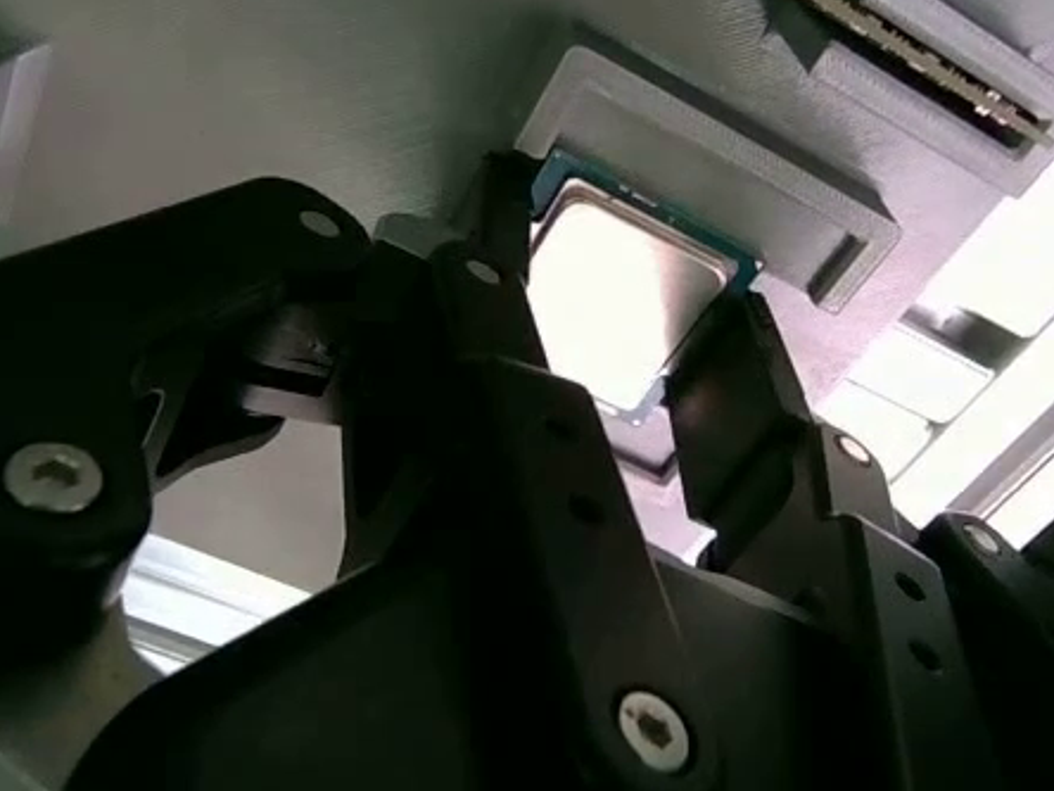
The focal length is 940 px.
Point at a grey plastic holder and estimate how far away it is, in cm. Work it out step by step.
Location: (817, 226)
Edge pixels: (546, 86), (880, 261)
Apparent size = √((880 − 546)² + (261 − 86)²) = 377 px
Actual size ≈ 5.7 cm
Distance from the camera = focal length × actual size / apparent size = 940 × 5.7 / 377 = 14.2 cm
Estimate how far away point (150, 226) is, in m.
0.096
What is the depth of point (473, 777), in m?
0.063
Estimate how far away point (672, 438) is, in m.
0.163
